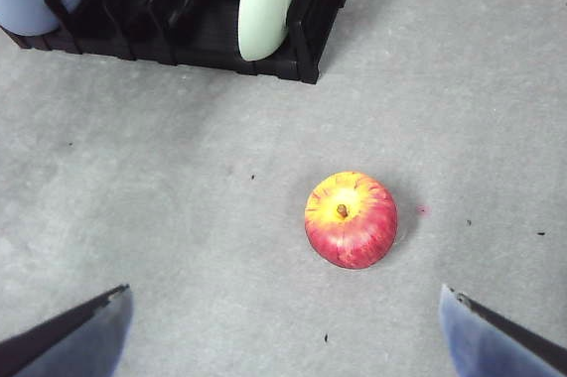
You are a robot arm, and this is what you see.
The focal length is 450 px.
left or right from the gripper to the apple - right
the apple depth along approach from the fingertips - 18.2 cm
